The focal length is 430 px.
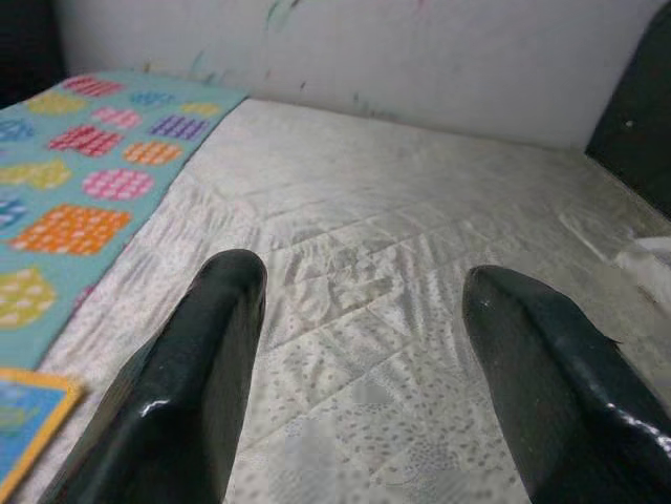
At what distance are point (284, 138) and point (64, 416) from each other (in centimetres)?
91.1

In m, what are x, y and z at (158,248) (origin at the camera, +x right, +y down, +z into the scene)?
(-0.301, -0.005, 0.702)

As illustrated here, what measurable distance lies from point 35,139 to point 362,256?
0.790 m

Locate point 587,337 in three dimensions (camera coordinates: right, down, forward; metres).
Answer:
(0.040, 0.014, 0.068)

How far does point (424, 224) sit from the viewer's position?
2.982ft

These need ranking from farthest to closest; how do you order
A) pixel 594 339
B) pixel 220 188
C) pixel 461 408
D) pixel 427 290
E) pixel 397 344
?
1. pixel 220 188
2. pixel 427 290
3. pixel 397 344
4. pixel 461 408
5. pixel 594 339

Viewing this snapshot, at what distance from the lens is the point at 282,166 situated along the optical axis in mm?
1040

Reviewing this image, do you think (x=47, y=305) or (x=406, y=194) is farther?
(x=406, y=194)

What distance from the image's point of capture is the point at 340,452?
45.9cm

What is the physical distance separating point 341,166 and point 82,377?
771mm

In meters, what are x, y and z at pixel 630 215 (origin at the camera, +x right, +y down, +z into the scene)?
(0.781, -0.097, 1.142)

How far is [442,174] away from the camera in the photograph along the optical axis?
1163 mm

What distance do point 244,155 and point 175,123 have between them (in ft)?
0.823

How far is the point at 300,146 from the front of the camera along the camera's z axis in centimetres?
116.2

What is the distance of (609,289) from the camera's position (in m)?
0.827

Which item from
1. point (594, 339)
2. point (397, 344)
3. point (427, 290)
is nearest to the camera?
point (594, 339)

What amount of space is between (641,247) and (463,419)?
0.614 metres

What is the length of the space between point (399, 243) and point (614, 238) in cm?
56.9

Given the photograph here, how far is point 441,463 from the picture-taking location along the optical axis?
18.35 inches

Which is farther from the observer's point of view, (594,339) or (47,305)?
(47,305)

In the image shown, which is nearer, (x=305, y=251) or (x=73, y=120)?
(x=305, y=251)

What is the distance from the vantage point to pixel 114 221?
2.454ft

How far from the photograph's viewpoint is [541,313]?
7.3 cm
